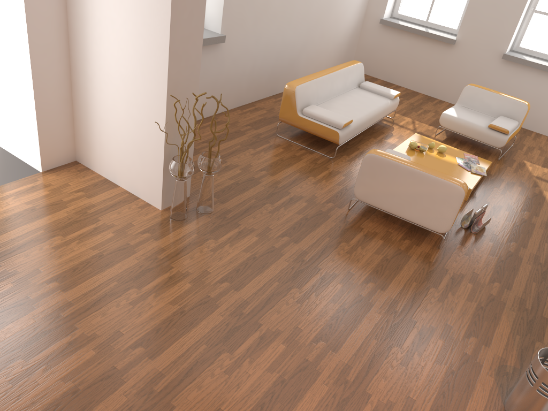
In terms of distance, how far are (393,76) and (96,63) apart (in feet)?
19.8

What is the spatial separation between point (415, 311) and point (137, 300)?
197cm

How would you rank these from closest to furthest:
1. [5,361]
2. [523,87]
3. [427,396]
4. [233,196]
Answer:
[5,361], [427,396], [233,196], [523,87]

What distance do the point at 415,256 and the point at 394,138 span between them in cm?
265

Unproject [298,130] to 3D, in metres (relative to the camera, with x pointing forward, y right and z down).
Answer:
(5.99, 0.31, -0.94)

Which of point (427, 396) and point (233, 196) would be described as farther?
point (233, 196)

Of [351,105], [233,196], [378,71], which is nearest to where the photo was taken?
[233,196]

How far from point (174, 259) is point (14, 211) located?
1.33 metres

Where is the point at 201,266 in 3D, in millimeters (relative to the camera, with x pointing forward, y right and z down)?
(3509, -536, 449)

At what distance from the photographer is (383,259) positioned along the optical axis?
13.0 feet

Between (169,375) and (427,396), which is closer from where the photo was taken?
(169,375)

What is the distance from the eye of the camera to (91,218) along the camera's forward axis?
3.78 meters

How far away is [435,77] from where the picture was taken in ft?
26.7

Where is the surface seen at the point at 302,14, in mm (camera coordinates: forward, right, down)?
(6682, 396, -2694)

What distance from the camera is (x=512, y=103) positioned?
21.3 ft

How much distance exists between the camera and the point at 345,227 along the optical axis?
14.1 feet

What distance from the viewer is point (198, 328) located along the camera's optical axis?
9.86 feet

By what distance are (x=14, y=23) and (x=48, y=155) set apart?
1111 mm

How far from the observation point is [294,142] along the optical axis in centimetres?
565

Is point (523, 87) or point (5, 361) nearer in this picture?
point (5, 361)

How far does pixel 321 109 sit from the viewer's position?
554 cm

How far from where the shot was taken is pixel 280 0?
612cm

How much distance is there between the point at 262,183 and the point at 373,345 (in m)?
2.09
